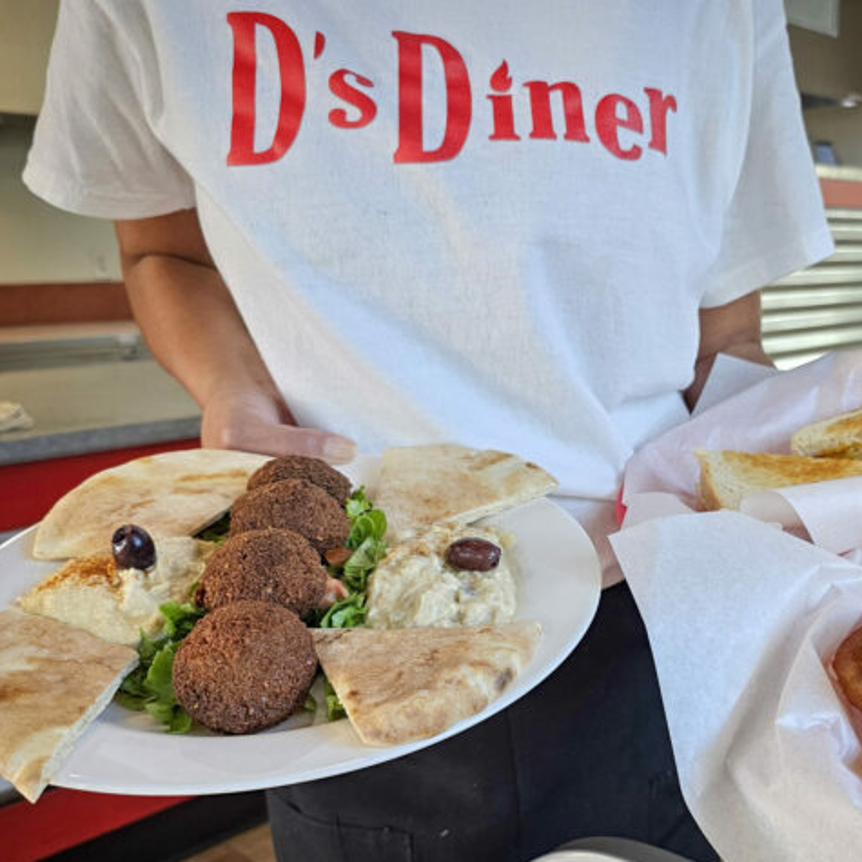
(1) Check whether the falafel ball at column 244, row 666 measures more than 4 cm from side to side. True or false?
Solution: True.
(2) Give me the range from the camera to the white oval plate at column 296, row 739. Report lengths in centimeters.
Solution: 38.9 cm.
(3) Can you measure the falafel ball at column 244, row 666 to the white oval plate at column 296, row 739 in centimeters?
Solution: 3.7 cm.
